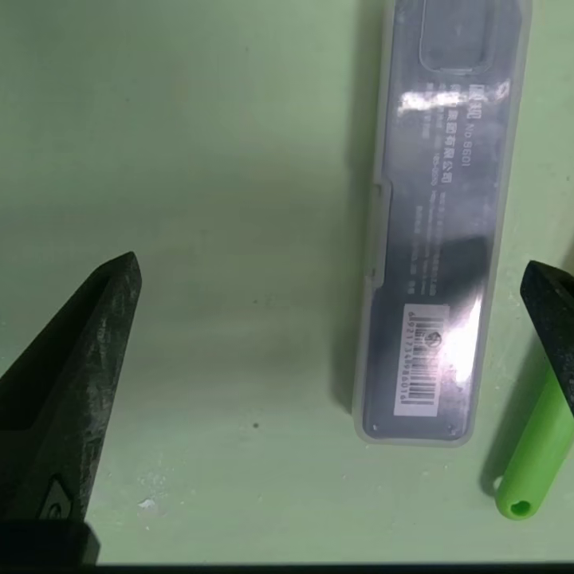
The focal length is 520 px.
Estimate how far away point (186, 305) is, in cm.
15.9
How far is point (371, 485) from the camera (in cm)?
17.4
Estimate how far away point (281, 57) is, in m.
0.14
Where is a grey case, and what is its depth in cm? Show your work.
Pixel: (442, 238)
Endpoints: (375, 214), (501, 224)
Span in pixels = sqrt((501 - 375)^2 + (224 - 214)^2) = 126 px
Actual span ≈ 3.5 cm
Depth = focal length * actual span / span in pixels = 520 * 3.5 / 126 = 14.4 cm
